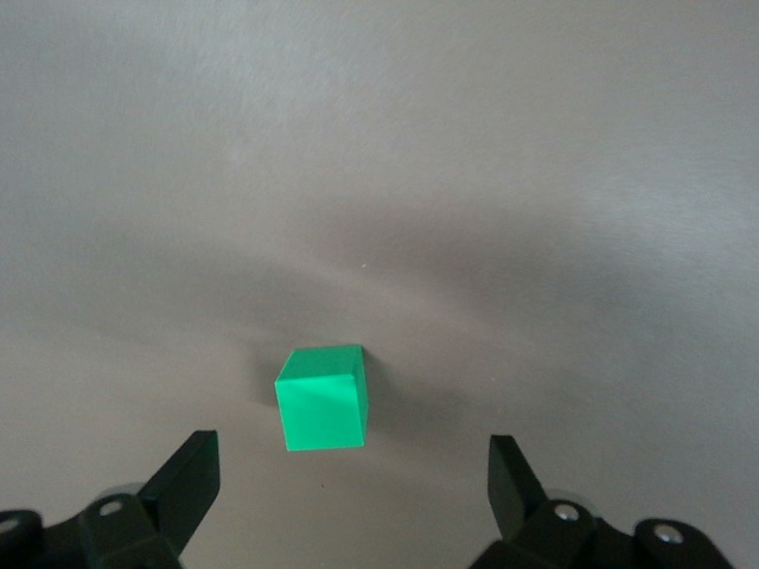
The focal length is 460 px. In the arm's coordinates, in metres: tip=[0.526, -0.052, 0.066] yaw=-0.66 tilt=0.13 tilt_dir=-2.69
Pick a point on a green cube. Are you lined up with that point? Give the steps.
Green cube: pixel (320, 385)
Where the gripper would land: (360, 433)
Gap right in the picture ≈ -0.015 m
Gap up in the picture ≈ 0.020 m
Picture right, in the arm's axes = (cos(yaw), sin(yaw)) = (cos(-0.66), sin(-0.66)) = (0.790, -0.613)
Picture up, in the arm's axes = (-sin(yaw), cos(yaw)) = (0.613, 0.790)
Move = gap right · picture right + gap up · picture up = -0.015 · (0.790, -0.613) + 0.020 · (0.613, 0.790) = (0.000, 0.025) m
New position = tip + move = (0.526, -0.052) + (0.000, 0.025) = (0.526, -0.027) m
Distance to move = √(0.000² + 0.025²) = 0.025 m
Lined up (within 0.02 m)? 0.025 ≥ 0.02, so no
